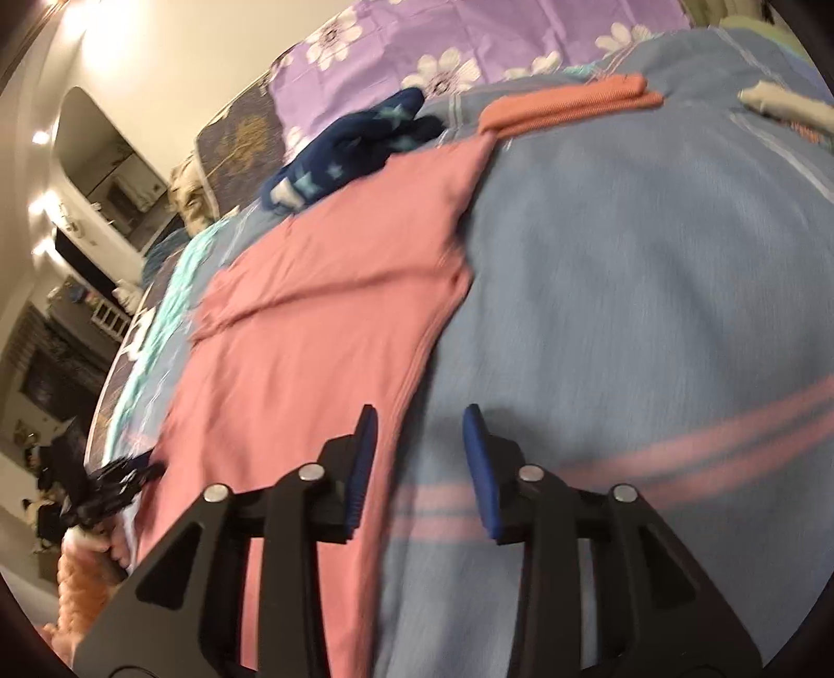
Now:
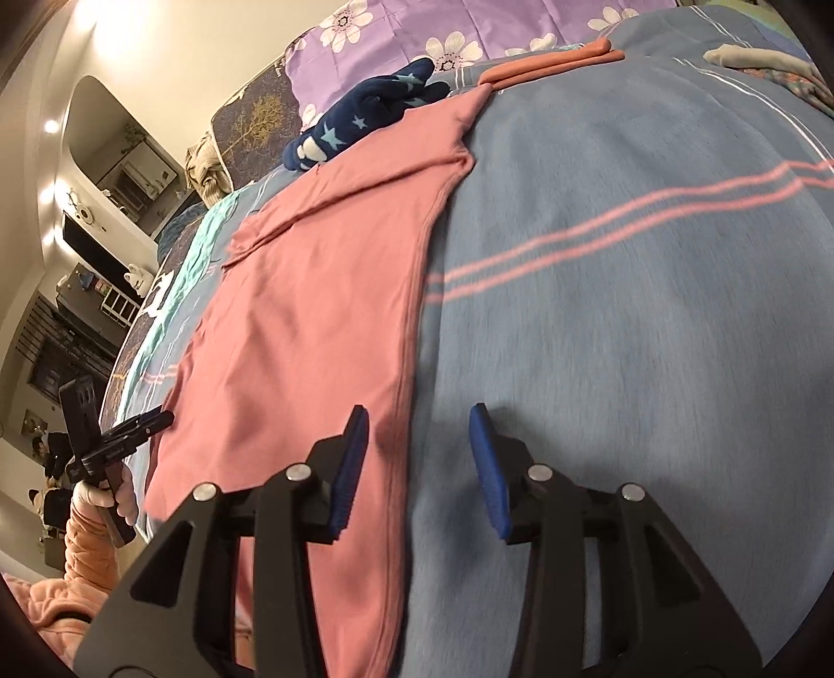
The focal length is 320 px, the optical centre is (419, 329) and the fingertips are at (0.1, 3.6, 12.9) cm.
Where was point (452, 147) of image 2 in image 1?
[441, 253]
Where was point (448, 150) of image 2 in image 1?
[435, 257]
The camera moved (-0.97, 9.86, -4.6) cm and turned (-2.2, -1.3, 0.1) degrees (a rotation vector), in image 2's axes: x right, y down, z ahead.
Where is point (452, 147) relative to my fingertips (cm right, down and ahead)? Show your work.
Match in image 1: (441, 253)
Lens distortion: too large to triangulate
Estimated depth ≈ 24.1 cm
Right of the camera ≈ 2.9 cm
Down from the camera ≈ -15.6 cm
Offset = (right, down, depth) − fingertips = (2.9, -15.6, 24.1) − (0.1, 3.6, 12.9) = (2.8, -19.2, 11.2) cm
Would closing now pinch that exact spot? no
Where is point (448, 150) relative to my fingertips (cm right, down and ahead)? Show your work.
Match in image 1: (435, 257)
Lens distortion: too large to triangulate
Estimated depth ≈ 24.1 cm
Right of the camera ≈ 2.5 cm
Down from the camera ≈ -15.2 cm
Offset = (right, down, depth) − fingertips = (2.5, -15.2, 24.1) − (0.1, 3.6, 12.9) = (2.4, -18.8, 11.2) cm
Would closing now pinch that exact spot? no
